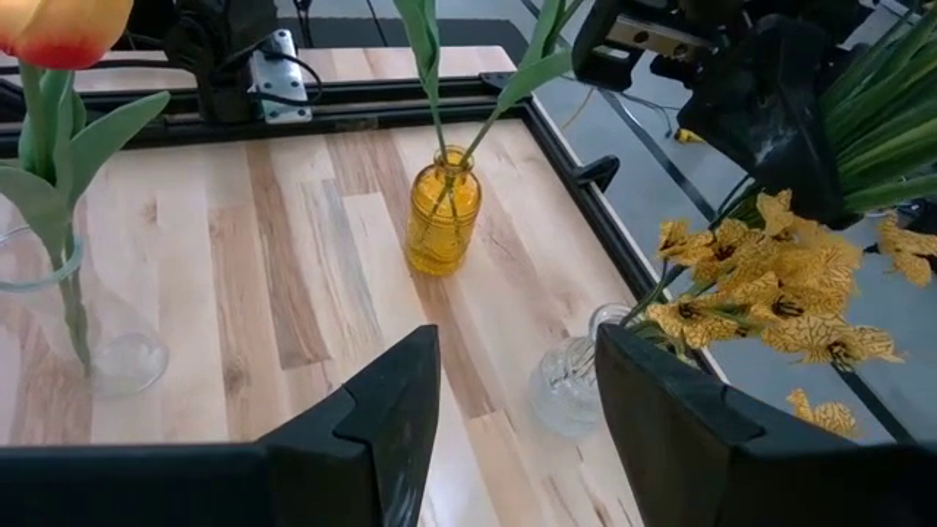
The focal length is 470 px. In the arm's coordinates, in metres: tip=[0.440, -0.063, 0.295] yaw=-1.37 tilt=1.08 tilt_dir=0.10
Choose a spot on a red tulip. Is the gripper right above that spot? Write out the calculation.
Red tulip: at (60, 34)
Where the gripper would land: below the image
Gap right in the image ≈ -0.144 m
Gap up in the image ≈ 0.094 m
Image right, in the arm's axes = (cos(yaw), sin(yaw)) = (cos(-1.37), sin(-1.37)) = (0.199, -0.980)
Image up, in the arm's axes = (-sin(yaw), cos(yaw)) = (0.980, 0.199)
Move = gap right × image right + gap up × image up = -0.144 × (0.199, -0.980) + 0.094 × (0.980, 0.199) = (0.063, 0.160) m
Goal = tip + move = (0.440, -0.063) + (0.063, 0.160) = (0.503, 0.097) m
Distance to move = √(0.063² + 0.160²) = 0.172 m
Lined up (within 0.02 m)? 0.172 ≥ 0.02, so no
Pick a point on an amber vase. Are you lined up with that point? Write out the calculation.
Amber vase: at (447, 188)
Where the gripper would land: below the image
Gap right in the image ≈ -0.003 m
Gap up in the image ≈ 0.271 m
Image right, in the arm's axes = (cos(yaw), sin(yaw)) = (cos(-1.37), sin(-1.37)) = (0.199, -0.980)
Image up, in the arm's axes = (-sin(yaw), cos(yaw)) = (0.980, 0.199)
Move = gap right × image right + gap up × image up = -0.003 × (0.199, -0.980) + 0.271 × (0.980, 0.199) = (0.265, 0.057) m
Goal = tip + move = (0.440, -0.063) + (0.265, 0.057) = (0.705, -0.006) m
Distance to move = √(0.265² + 0.057²) = 0.271 m
Lined up (within 0.02 m)? 0.271 ≥ 0.02, so no
